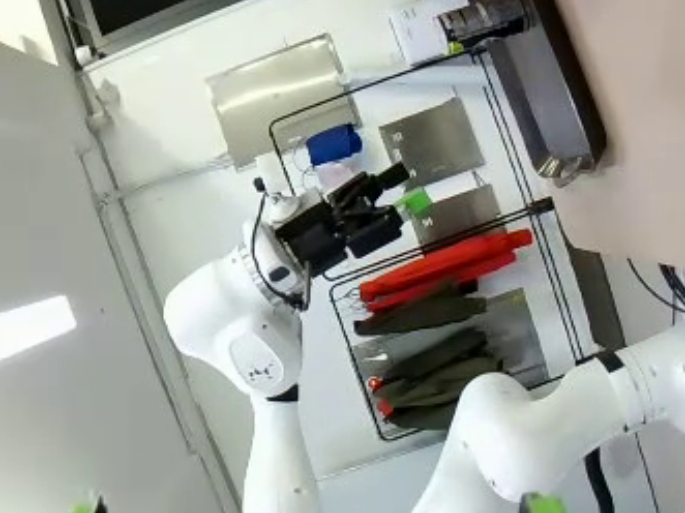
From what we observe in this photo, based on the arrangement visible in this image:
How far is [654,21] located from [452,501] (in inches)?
24.72

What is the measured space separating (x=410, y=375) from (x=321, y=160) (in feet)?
4.764

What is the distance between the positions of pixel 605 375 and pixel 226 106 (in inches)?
140.41

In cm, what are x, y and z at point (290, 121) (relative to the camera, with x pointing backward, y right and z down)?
(-422.3, -29.0, -77.5)

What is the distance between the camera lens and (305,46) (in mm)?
4143

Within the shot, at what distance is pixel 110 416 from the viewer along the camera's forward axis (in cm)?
329.6

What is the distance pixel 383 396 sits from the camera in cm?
461.6

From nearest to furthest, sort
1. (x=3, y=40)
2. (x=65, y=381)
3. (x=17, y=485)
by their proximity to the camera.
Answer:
(x=17, y=485), (x=65, y=381), (x=3, y=40)

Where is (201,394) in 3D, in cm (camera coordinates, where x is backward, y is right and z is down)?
(-448.3, -86.1, 84.0)

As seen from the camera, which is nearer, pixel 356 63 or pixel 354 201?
pixel 354 201

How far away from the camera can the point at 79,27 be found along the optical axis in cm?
396.0

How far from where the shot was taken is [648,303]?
351.8 centimetres

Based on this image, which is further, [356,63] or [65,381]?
[356,63]

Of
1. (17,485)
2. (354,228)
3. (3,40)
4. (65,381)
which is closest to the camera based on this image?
(354,228)

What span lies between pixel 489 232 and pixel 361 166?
847mm

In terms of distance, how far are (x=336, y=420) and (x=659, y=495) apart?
209.7 cm

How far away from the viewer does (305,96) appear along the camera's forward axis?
165.10 inches

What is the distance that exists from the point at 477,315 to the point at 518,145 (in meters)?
1.056

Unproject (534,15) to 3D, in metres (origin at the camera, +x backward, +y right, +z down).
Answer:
(-0.793, 0.216, -0.271)

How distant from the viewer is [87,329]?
3.346m

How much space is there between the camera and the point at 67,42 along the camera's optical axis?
3907 mm

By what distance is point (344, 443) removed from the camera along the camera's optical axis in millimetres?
4646

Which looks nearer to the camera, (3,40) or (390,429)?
(3,40)
